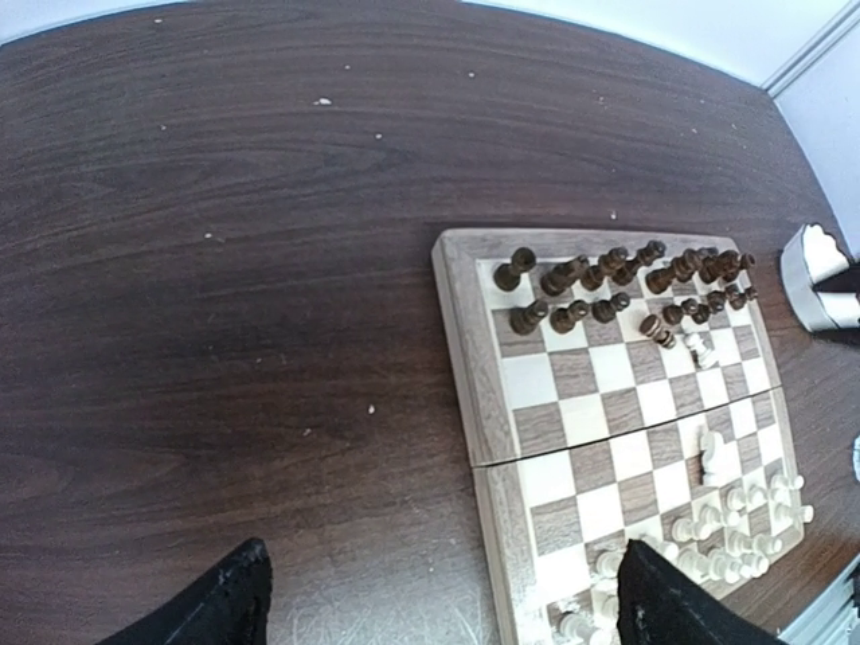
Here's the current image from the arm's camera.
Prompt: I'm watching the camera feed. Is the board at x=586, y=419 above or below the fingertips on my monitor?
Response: Above.

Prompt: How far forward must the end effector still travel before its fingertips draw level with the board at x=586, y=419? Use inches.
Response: Around 6.1 inches.

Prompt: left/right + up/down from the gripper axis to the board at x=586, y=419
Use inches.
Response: Right 3.3 inches, then down 2.6 inches.

